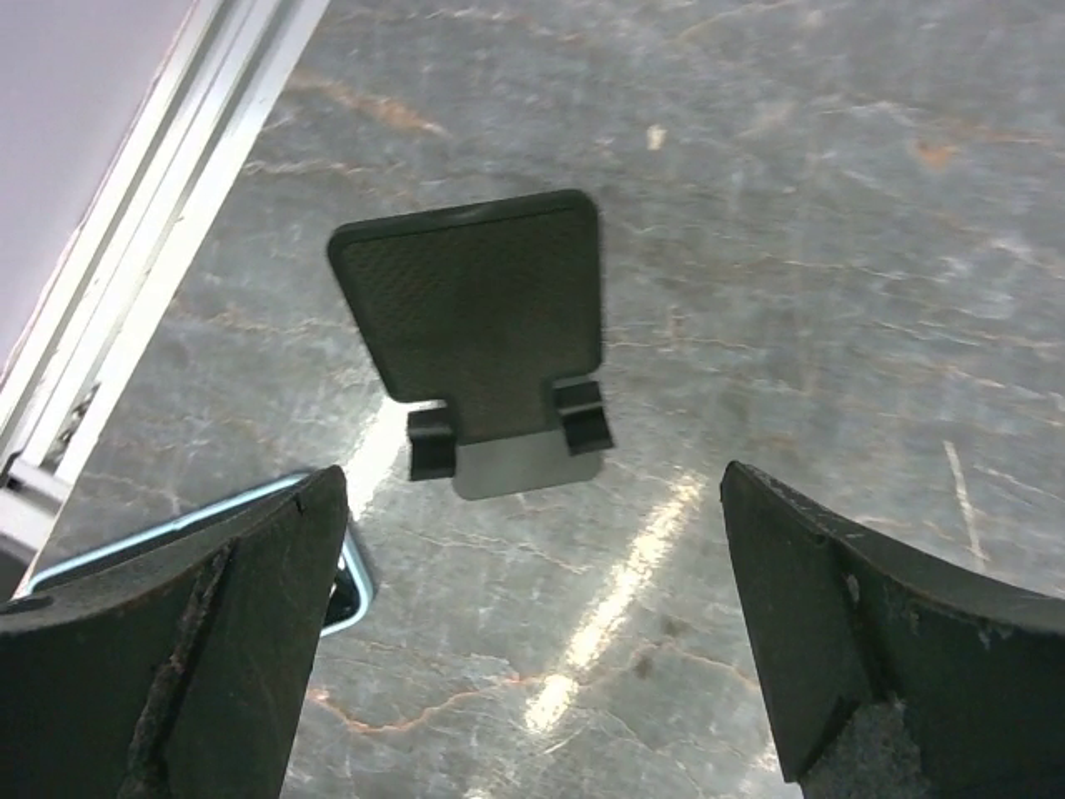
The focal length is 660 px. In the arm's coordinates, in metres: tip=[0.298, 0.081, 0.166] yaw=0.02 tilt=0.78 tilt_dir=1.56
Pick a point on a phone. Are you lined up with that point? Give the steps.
Phone: pixel (353, 590)
Where the gripper would land if lowered straight down: (531, 434)
Offset right in the image ≈ -0.083 m
Offset up in the image ≈ -0.083 m
Image right, in the arm's axes = (cos(yaw), sin(yaw)) = (cos(0.02), sin(0.02)) = (1.000, 0.020)
Image up, in the arm's axes = (-sin(yaw), cos(yaw)) = (-0.020, 1.000)
Move = offset right × image right + offset up × image up = -0.083 × (1.000, 0.020) + (-0.083) × (-0.020, 1.000) = (-0.081, -0.085) m
New position = tip + move = (0.298, 0.081) + (-0.081, -0.085) = (0.217, -0.004) m
Length of the move = √((-0.081)² + (-0.085)²) = 0.117 m
Lined up (within 0.02 m)? 0.117 ≥ 0.02, so no
